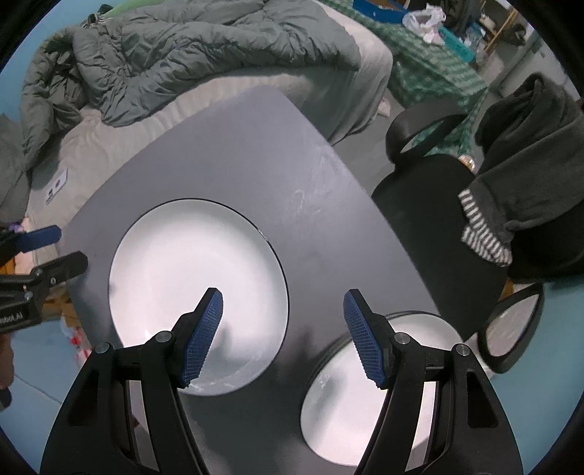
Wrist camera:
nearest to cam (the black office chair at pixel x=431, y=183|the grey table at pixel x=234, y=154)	The grey table
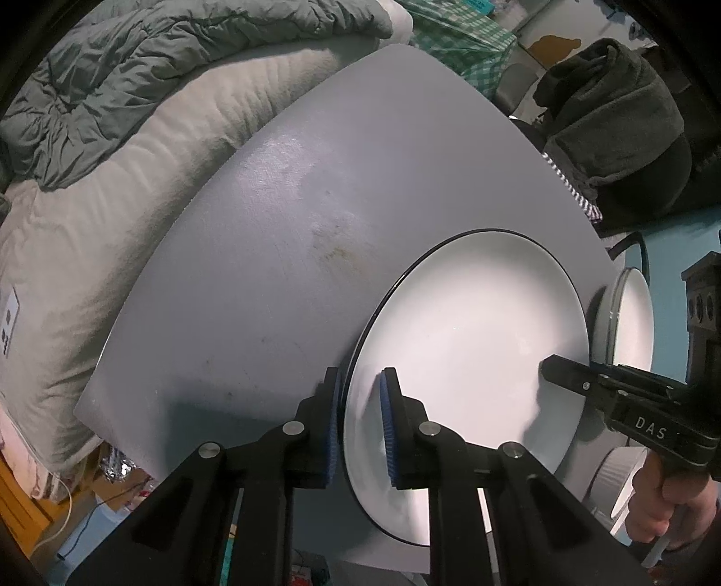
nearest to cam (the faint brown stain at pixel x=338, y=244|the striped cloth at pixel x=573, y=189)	The faint brown stain
